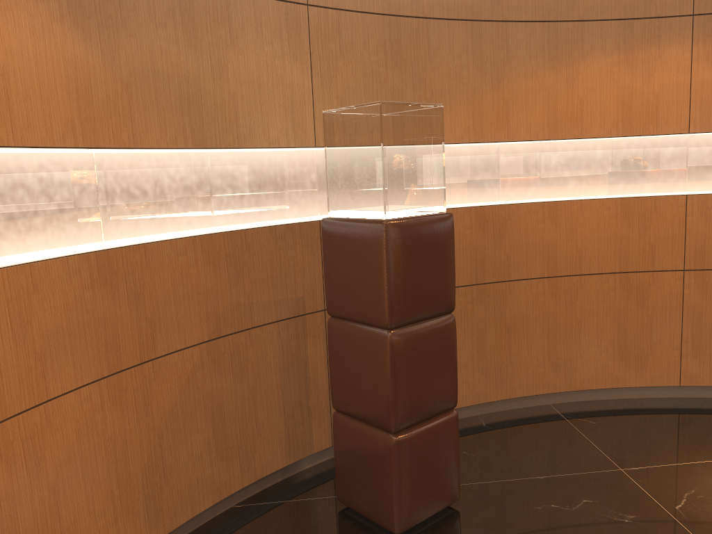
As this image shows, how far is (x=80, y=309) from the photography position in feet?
7.85

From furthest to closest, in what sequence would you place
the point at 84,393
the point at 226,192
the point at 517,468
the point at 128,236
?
the point at 517,468 → the point at 226,192 → the point at 128,236 → the point at 84,393

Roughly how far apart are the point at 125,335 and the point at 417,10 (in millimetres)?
2491

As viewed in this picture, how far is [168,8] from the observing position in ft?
8.88

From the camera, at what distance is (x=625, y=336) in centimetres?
432

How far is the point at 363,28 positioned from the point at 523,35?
111 cm

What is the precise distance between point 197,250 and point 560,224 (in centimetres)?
248

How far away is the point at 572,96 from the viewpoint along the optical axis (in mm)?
4041

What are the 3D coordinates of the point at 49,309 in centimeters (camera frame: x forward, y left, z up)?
(226, 113, -16)

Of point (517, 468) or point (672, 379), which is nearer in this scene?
point (517, 468)

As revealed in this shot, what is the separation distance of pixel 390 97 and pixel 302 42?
64 cm

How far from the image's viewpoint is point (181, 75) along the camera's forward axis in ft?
9.13

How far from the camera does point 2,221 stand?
6.86 feet

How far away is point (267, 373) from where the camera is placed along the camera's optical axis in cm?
330

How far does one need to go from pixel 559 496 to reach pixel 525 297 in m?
1.40

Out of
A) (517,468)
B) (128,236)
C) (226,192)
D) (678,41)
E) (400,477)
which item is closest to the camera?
(128,236)

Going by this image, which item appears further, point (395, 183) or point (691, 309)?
point (691, 309)

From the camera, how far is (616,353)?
171 inches

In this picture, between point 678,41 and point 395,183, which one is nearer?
point 395,183

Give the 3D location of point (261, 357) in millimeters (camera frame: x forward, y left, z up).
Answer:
(3262, 498, -476)

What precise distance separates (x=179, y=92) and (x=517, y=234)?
2367 mm

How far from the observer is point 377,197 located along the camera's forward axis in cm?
269

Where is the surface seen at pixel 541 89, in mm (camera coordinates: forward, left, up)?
(4002, -1207, 1153)
